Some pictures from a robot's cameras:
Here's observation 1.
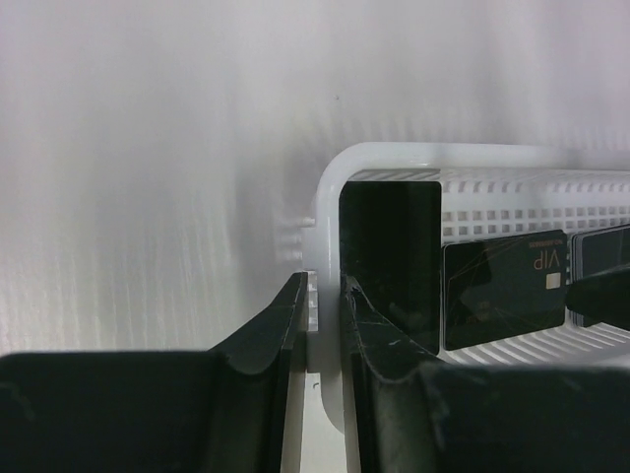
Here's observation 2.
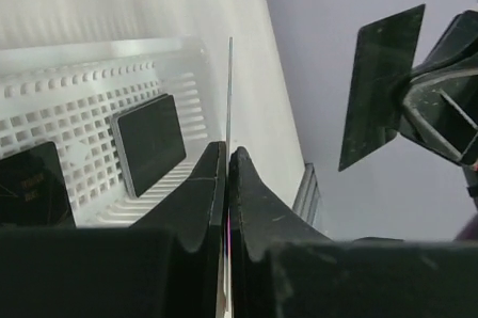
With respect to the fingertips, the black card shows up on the left side of the frame.
